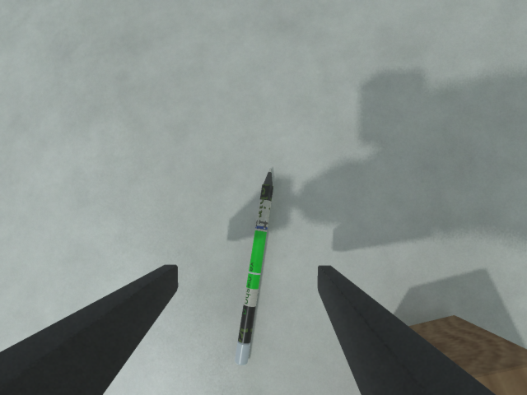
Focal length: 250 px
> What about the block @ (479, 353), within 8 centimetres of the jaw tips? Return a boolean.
false
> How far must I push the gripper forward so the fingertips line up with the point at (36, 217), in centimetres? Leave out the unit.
11.0
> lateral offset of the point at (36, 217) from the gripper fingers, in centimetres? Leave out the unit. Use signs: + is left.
21.9
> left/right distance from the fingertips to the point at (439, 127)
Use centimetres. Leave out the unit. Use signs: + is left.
-14.0
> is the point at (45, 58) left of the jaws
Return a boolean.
true
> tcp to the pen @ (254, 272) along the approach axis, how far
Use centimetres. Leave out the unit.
4.6
